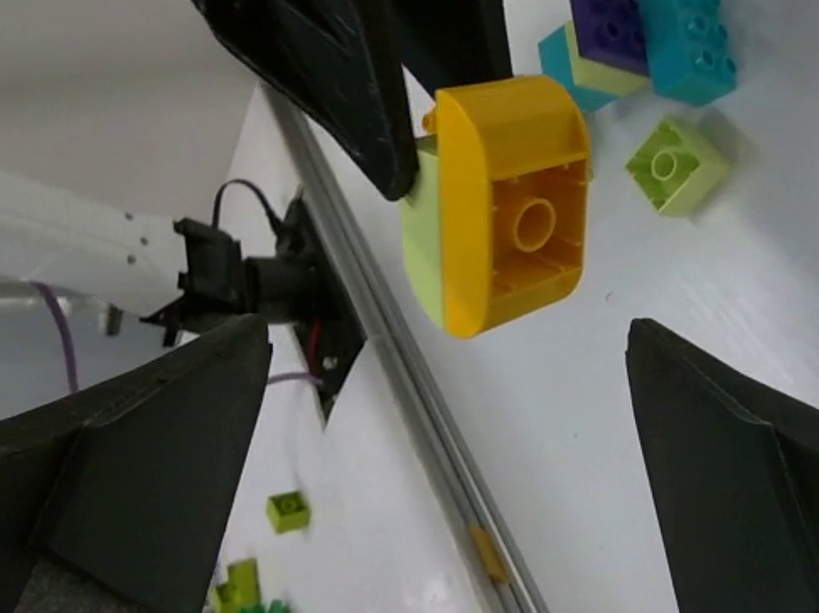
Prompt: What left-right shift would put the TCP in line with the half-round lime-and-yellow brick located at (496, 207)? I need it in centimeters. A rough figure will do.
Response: Right: 1 centimeter

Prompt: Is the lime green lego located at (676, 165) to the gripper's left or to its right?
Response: Right

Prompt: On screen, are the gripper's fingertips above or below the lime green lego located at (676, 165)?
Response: Below

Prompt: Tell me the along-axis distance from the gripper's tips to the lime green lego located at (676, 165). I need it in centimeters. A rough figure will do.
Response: 13 centimeters

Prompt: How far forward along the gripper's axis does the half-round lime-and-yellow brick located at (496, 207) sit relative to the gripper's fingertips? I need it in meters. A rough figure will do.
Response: 0.02 meters

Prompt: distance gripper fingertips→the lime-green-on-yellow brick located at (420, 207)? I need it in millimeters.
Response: 35 millimeters

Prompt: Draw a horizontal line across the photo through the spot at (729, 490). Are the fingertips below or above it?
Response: Above

